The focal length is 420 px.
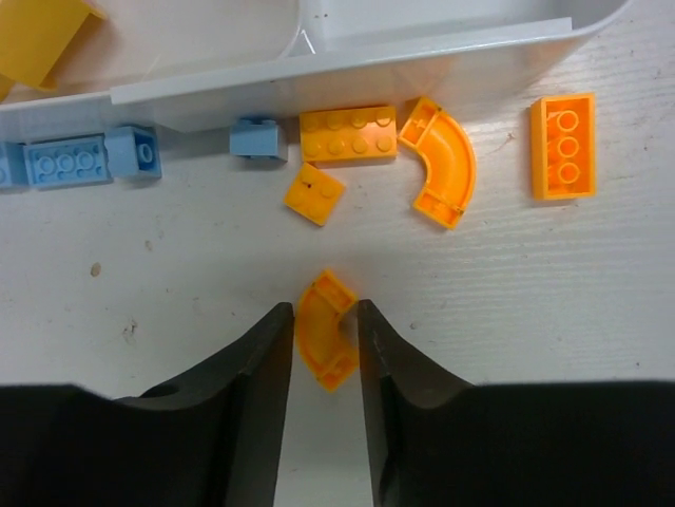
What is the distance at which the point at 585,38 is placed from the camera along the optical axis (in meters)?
0.100

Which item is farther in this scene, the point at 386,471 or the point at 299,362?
the point at 299,362

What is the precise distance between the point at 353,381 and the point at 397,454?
10.7 cm

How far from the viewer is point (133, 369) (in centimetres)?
16.6

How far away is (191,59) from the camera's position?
145 millimetres

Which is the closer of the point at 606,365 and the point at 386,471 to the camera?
the point at 386,471

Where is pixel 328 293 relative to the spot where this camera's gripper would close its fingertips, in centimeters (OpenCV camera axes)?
(0.1, -0.6, 0.3)

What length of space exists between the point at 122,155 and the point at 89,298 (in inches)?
2.45

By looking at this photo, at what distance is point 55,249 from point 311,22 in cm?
13.0

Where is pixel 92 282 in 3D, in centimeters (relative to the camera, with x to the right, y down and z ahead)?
(-9.8, 1.0, 16.3)

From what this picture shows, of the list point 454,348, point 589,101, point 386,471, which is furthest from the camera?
point 454,348

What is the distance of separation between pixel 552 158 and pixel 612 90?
0.103 feet

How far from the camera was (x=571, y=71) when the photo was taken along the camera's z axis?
13.6cm

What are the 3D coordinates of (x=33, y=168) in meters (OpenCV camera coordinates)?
(-0.116, -0.033, 0.155)

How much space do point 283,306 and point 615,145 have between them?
0.124 meters

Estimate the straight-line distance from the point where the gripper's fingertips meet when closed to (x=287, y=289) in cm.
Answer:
1.7

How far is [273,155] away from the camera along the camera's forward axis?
135 millimetres

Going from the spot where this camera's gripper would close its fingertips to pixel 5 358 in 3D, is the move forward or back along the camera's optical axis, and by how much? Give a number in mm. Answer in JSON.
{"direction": "forward", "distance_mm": 22}

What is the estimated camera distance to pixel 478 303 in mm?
149

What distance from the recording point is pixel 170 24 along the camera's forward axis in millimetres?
144

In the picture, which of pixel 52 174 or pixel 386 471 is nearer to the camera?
pixel 386 471

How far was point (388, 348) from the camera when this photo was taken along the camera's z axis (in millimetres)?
99

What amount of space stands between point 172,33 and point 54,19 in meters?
0.035

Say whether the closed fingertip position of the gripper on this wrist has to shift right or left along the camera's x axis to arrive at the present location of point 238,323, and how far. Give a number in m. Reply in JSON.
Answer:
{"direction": "left", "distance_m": 0.033}

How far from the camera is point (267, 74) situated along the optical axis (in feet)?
0.342

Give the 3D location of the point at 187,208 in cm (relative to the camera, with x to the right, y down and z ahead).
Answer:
(-5.7, -1.8, 15.5)

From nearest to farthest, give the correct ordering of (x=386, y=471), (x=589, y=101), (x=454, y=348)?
1. (x=386, y=471)
2. (x=589, y=101)
3. (x=454, y=348)
